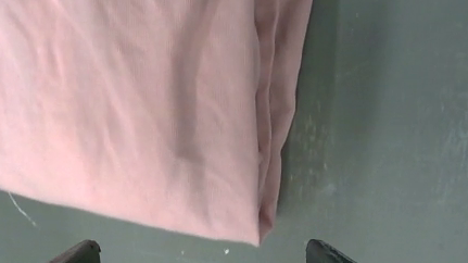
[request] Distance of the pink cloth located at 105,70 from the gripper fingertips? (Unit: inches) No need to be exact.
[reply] 4 inches.
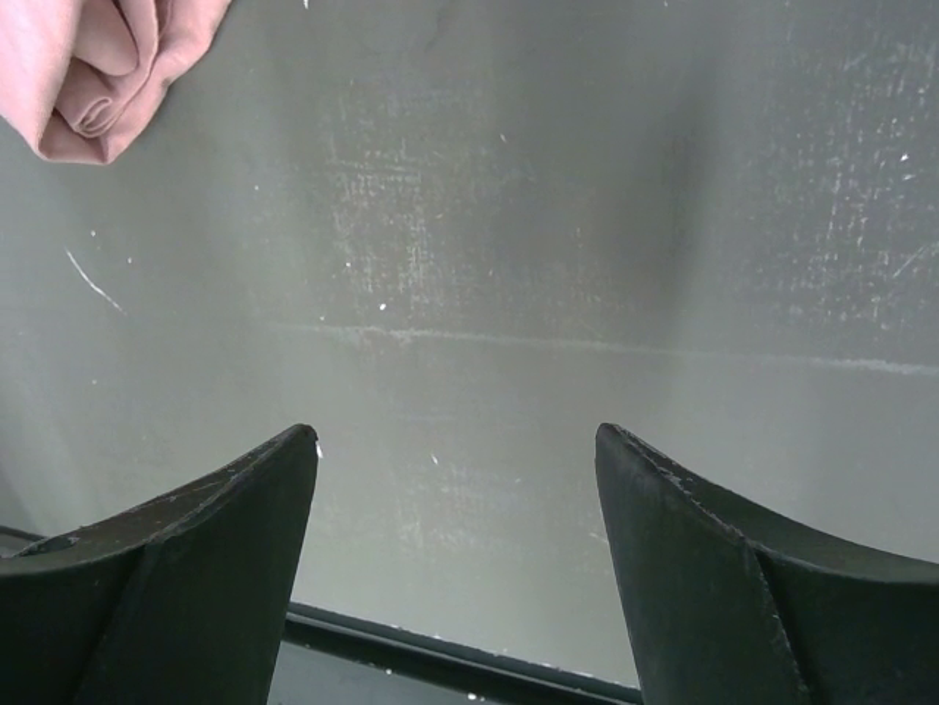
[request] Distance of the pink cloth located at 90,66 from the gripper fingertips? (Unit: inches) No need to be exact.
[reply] 7 inches.
